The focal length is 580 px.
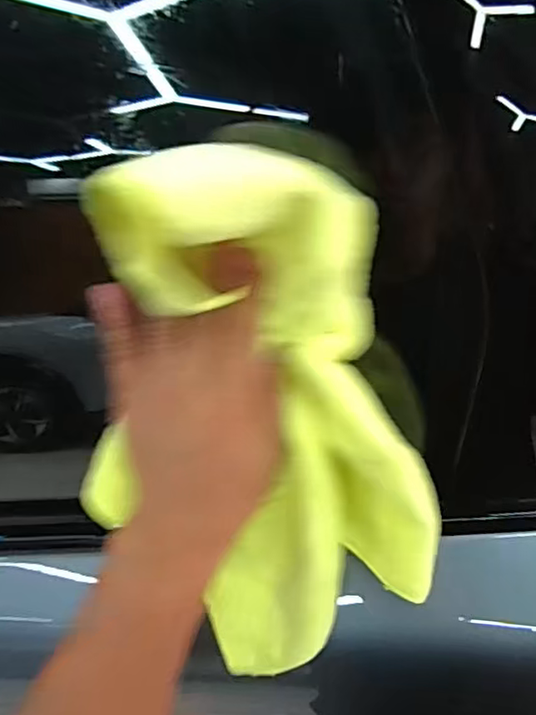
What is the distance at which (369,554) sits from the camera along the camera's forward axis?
0.354 meters

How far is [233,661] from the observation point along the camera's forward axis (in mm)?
387

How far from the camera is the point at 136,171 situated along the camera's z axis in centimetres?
22.3

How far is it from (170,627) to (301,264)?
0.210m

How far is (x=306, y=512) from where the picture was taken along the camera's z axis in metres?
0.347

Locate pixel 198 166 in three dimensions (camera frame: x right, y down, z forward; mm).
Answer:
(-21, -65, 230)

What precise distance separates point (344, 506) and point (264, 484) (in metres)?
0.055

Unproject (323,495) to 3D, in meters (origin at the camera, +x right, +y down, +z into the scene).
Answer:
(0.035, 0.087, 0.343)

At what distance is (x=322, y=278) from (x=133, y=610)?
207mm

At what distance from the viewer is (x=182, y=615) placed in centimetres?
32.4

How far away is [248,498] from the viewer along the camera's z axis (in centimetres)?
32.7

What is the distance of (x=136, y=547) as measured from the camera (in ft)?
1.077

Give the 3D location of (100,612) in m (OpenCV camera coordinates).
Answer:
(-0.088, 0.142, 0.325)

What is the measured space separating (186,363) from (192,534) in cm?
9.4

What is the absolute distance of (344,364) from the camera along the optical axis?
0.307 meters

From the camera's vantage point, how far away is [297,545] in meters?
0.354

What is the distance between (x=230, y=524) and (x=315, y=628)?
104 millimetres
